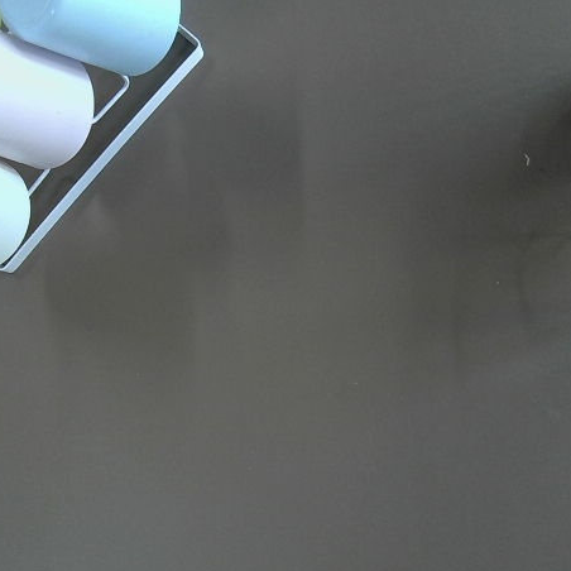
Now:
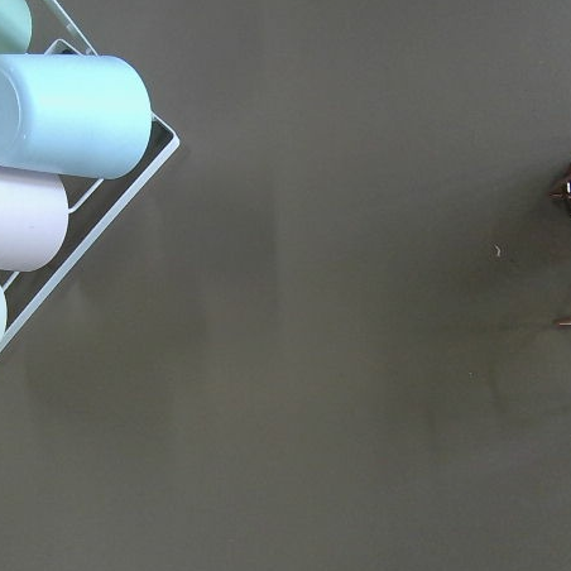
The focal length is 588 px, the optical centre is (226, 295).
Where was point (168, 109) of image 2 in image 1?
[193, 18]
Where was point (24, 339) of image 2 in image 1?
[44, 251]
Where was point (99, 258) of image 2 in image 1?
[120, 170]
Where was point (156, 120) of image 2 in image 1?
[180, 31]
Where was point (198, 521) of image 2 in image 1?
[219, 430]
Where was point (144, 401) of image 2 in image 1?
[165, 312]
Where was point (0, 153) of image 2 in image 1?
[29, 25]
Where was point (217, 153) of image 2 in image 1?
[242, 63]
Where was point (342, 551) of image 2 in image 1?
[365, 460]
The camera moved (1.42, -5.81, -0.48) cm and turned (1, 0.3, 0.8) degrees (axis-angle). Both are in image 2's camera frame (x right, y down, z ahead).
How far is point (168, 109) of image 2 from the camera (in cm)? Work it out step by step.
Match in image 1: (193, 18)
Lens distortion: small
Without the rotation = (193, 18) rotated by (-1, -0.3, -0.8) degrees = (186, 31)
Parallax in y = 31 − 109 = -78 px
Pixels from centre = 31 − 295 = -264 px
Depth = (focal length × move down − pixels from centre × move ahead) ÷ parallax = (588 × (-5.81) − (-264) × (-0.48)) ÷ (-78) = (-3416.28 − 126.72) ÷ (-78) = -3543 ÷ (-78) = 45.4 cm
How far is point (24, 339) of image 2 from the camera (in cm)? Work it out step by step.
Match in image 1: (44, 251)
Lens distortion: small
Without the rotation = (44, 251) rotated by (-1, -0.3, -0.8) degrees = (40, 264)
Parallax in y = 264 − 339 = -75 px
Pixels from centre = 264 − 295 = -31 px
Depth = (focal length × move down − pixels from centre × move ahead) ÷ parallax = (588 × (-5.81) − (-31) × (-0.48)) ÷ (-75) = (-3416.28 − 14.88) ÷ (-75) = -3431.16 ÷ (-75) = 45.7 cm
